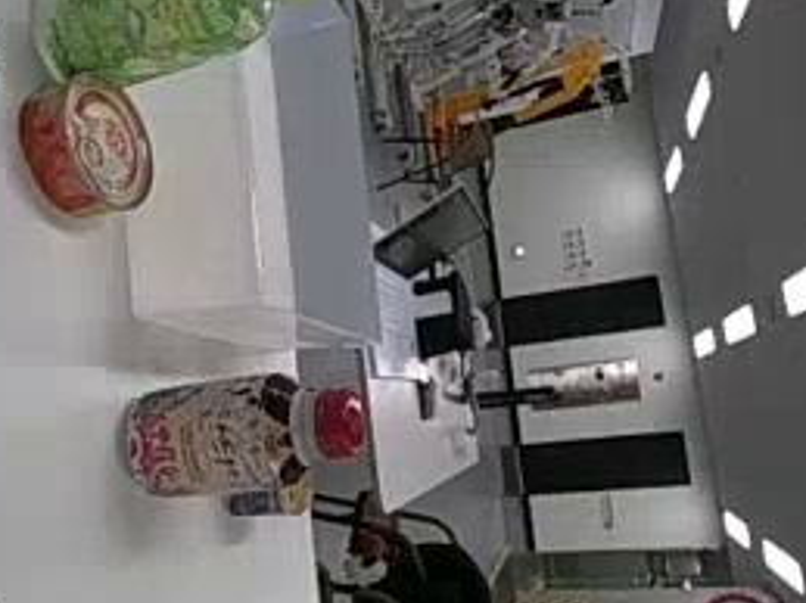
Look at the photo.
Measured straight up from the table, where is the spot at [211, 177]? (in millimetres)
65
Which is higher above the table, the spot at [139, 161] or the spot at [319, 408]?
spot at [319, 408]
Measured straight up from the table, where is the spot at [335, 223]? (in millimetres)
54
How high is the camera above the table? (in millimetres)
247
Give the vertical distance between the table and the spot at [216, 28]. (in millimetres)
100
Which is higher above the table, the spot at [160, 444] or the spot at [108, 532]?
spot at [160, 444]
